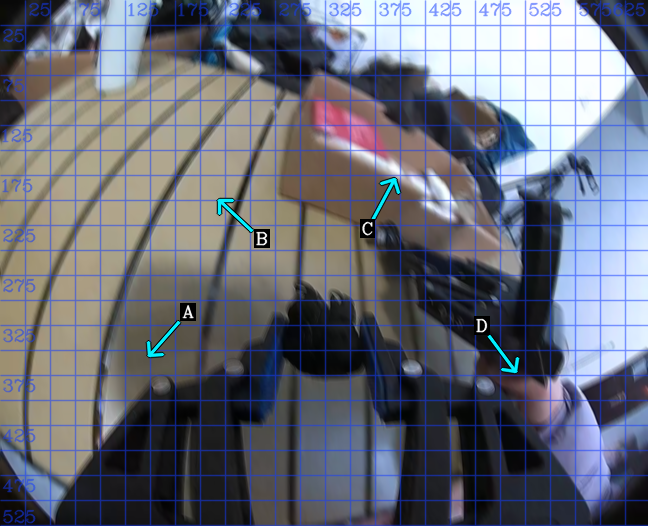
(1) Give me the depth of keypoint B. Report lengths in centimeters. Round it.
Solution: 18
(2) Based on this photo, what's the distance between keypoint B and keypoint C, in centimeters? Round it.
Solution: 15
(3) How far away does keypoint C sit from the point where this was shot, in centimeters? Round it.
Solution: 20
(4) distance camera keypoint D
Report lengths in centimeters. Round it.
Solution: 12
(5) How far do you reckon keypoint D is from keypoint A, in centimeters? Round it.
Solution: 23
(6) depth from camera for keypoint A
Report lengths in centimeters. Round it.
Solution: 11
